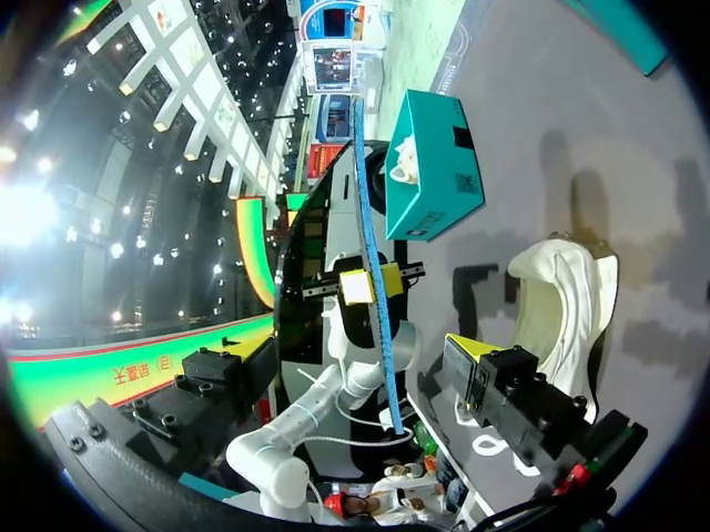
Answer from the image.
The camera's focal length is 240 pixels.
### Pixel (489,409) or pixel (219,159): which one is farther away from the camera?
pixel (219,159)

### Compute the depth of pixel (343,101) in camera coordinates. (Unit: meters) Digits only.
6.386

### delta depth pixel (387,157) vs pixel (474,437)? (Unit: meters) Digits only.
0.416

### Let me know the depth of pixel (523,120). (Unit: meters) Digits only.
0.258

### Quick check: how far is pixel (387,157) from pixel (489,409)? (Unit: meters) Digits only.
0.797

### Looking at this photo, what's the depth of pixel (175,238)? (Unit: meters) Digits only.
4.584

